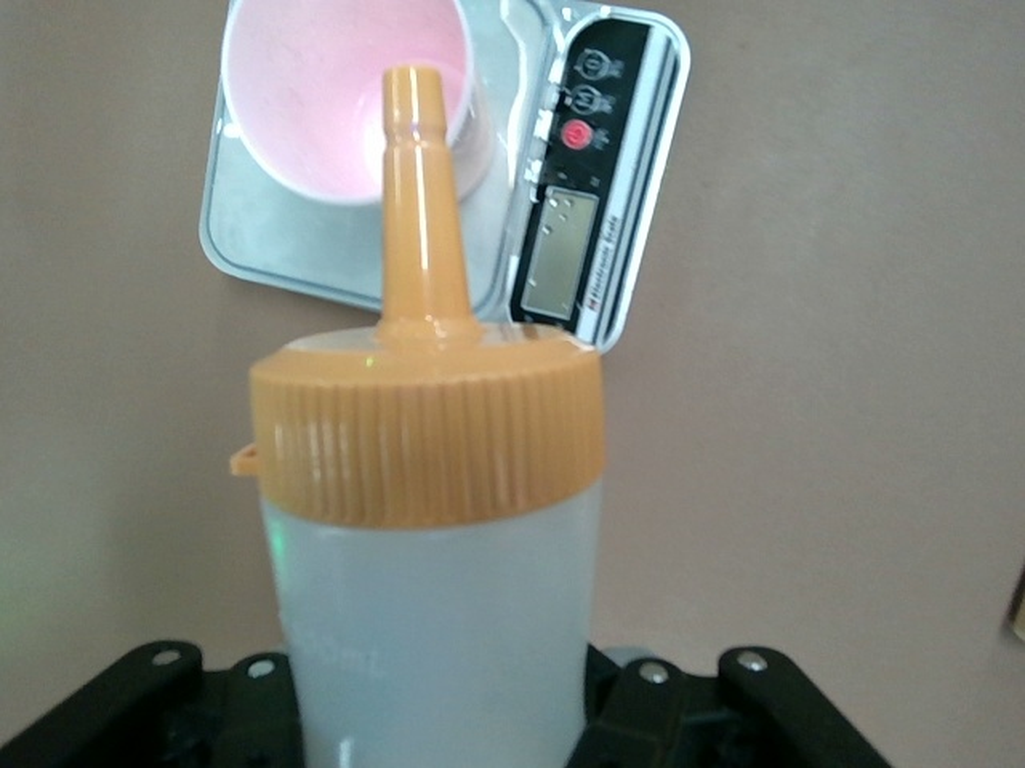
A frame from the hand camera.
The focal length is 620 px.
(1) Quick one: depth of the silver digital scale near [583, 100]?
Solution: 0.263 metres
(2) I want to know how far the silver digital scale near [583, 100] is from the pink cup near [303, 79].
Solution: 0.115 metres
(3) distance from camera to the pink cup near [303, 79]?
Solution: 0.213 metres
